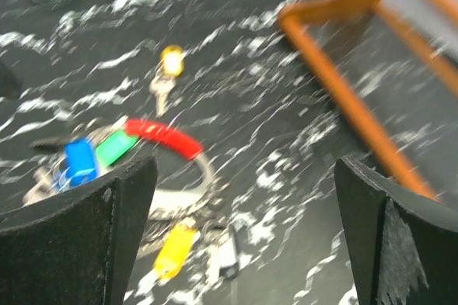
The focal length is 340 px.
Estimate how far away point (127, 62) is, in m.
0.40
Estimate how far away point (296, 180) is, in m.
0.35
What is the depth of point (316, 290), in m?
0.29
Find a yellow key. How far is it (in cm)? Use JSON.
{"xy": [173, 255], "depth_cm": 28.5}
